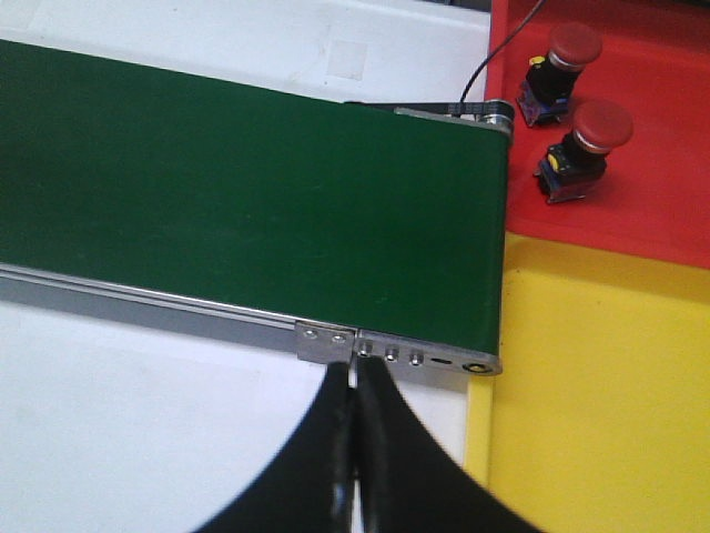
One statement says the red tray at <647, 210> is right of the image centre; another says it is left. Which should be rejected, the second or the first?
the second
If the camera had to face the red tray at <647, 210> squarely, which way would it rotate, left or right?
right
